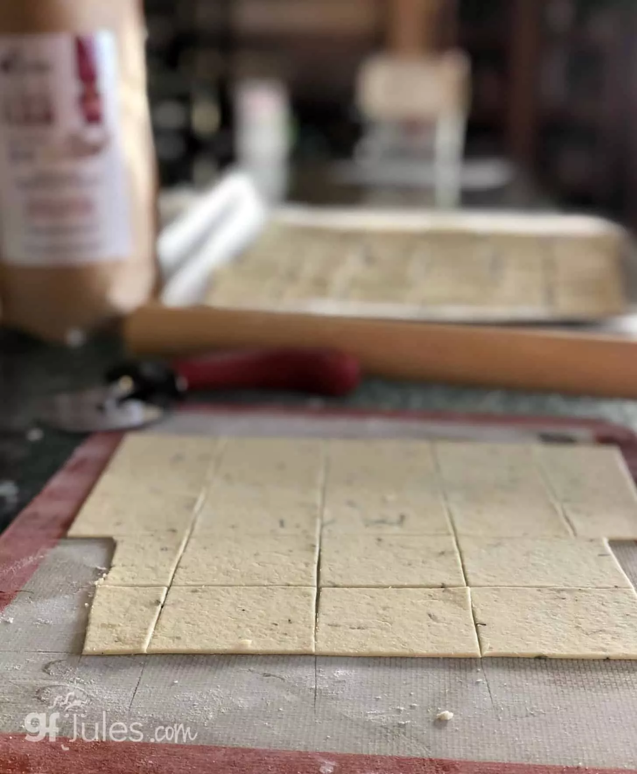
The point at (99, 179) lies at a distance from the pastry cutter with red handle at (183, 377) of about 0.147m.
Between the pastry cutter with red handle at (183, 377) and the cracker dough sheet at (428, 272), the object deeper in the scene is the cracker dough sheet.
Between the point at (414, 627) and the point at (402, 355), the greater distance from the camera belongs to the point at (402, 355).
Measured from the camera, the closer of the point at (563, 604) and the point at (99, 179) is the point at (563, 604).
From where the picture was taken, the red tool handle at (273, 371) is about 0.738m away.
